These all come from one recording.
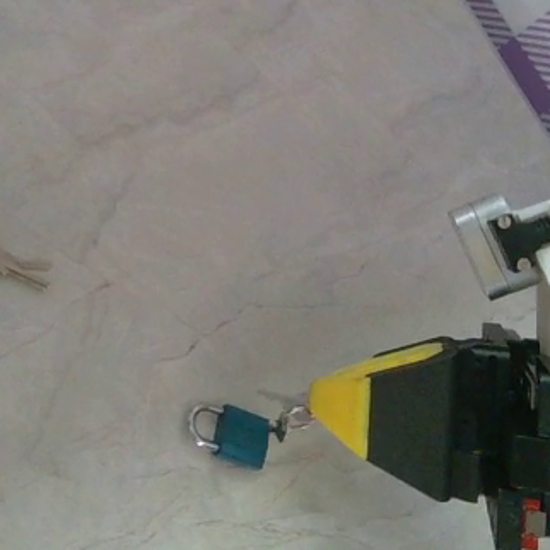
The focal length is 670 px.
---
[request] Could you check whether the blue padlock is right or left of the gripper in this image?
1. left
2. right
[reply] 2
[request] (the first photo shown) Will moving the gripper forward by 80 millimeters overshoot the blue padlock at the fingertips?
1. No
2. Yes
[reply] 1
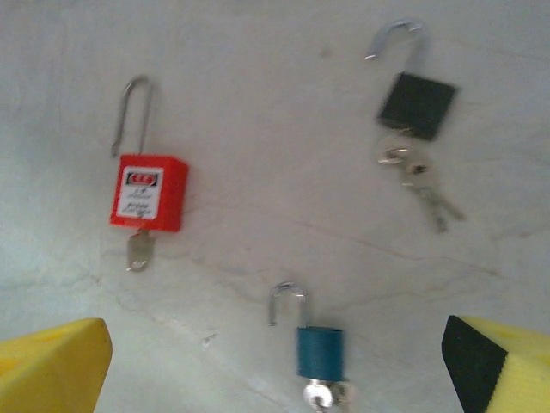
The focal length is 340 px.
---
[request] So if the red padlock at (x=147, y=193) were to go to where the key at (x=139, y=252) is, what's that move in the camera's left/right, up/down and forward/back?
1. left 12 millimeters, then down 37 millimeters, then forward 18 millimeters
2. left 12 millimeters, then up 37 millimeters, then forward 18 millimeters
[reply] 1
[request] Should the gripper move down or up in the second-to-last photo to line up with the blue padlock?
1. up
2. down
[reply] 2
